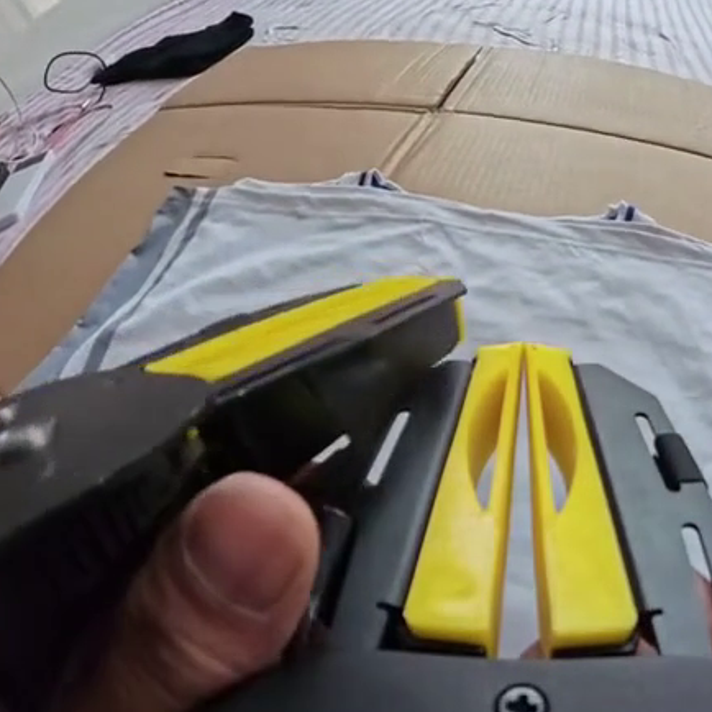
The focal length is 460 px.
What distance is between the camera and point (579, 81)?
2.156ft

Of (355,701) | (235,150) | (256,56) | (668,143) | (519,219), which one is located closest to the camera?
(355,701)

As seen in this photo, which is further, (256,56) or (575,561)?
(256,56)

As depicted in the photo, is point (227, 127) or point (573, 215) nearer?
point (573, 215)

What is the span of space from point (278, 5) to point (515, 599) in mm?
1774

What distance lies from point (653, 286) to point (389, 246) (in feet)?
0.86

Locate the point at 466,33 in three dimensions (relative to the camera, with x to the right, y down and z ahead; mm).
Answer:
(211, -790, 950)

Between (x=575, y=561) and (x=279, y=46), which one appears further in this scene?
(x=279, y=46)

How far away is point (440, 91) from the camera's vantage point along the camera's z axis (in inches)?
27.25

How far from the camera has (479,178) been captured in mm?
527

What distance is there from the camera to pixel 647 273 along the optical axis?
0.37 m

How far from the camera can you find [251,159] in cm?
66.1

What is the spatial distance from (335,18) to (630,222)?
116.6 centimetres

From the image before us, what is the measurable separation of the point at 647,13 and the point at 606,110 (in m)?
0.89

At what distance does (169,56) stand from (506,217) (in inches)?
43.60

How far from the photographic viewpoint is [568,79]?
26.20 inches

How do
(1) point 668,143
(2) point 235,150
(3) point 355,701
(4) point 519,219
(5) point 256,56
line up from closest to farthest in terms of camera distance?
1. (3) point 355,701
2. (4) point 519,219
3. (1) point 668,143
4. (2) point 235,150
5. (5) point 256,56

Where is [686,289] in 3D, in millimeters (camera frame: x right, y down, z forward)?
(307, -66, 352)

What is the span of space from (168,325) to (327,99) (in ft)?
1.64

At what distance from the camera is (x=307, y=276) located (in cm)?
46.0

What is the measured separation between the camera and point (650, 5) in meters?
1.03

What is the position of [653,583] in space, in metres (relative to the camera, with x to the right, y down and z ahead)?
(0.042, 0.035, 0.053)

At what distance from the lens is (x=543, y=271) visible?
1.311 ft
